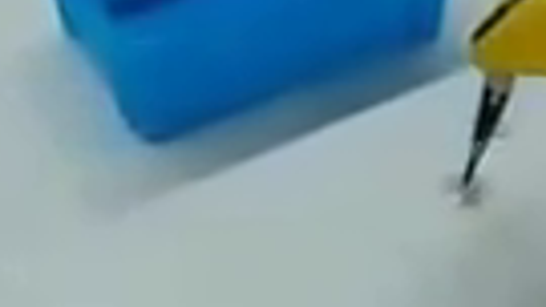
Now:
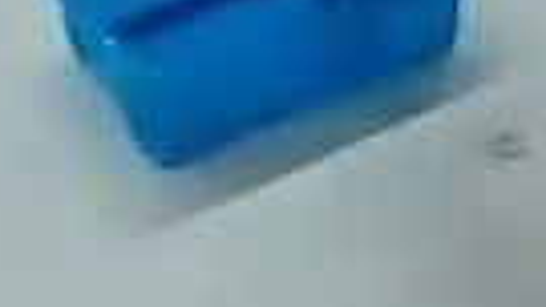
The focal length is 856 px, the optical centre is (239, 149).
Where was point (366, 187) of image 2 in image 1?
[354, 168]
